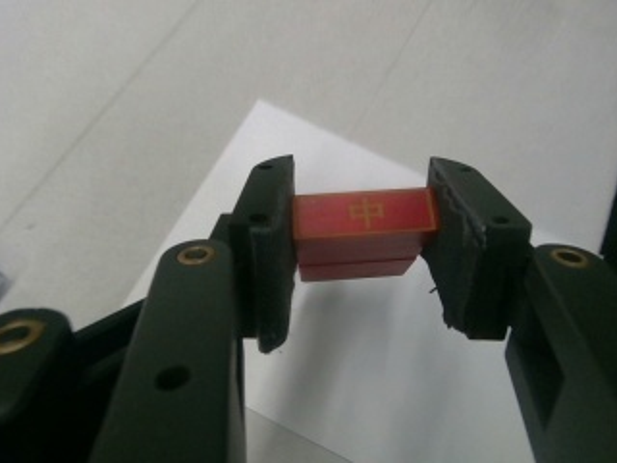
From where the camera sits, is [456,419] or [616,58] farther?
[616,58]

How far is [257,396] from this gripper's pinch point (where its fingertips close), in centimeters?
7.1

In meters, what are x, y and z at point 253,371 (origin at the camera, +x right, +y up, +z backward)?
(-0.018, -0.046, -0.140)

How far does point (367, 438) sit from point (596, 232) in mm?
120

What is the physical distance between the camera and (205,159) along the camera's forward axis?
16.5cm

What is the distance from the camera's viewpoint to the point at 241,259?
0.084 metres

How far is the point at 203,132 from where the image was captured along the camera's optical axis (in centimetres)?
17.0

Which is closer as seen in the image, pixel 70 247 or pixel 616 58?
pixel 70 247

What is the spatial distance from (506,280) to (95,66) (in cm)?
17.9

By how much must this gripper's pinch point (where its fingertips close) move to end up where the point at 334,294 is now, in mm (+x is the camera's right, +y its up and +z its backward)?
(-1, -27, -42)

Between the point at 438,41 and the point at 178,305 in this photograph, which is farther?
the point at 438,41

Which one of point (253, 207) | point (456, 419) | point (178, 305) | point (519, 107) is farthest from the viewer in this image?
point (519, 107)

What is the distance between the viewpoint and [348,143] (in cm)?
17.0

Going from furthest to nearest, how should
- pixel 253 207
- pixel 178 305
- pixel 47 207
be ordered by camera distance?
pixel 47 207
pixel 253 207
pixel 178 305

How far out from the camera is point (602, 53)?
7.55 inches

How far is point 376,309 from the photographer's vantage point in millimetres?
148

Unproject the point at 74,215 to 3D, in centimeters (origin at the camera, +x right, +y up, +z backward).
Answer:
(-8.5, 0.6, -15.7)

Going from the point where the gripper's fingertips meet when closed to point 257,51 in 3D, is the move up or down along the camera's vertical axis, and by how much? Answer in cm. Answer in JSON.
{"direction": "up", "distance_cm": 7.4}

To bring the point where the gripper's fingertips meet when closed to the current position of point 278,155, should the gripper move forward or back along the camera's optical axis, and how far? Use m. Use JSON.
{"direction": "forward", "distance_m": 0.060}

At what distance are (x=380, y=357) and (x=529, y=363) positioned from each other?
7.1 cm

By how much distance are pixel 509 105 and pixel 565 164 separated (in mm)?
35

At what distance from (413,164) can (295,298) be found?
2.81 inches

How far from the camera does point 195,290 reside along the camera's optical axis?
2.73 inches

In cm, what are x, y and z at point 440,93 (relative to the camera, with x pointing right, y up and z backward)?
(5.8, 6.0, -18.0)

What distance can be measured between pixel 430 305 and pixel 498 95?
0.101 m

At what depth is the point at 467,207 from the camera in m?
0.085

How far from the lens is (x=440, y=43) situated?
0.620ft
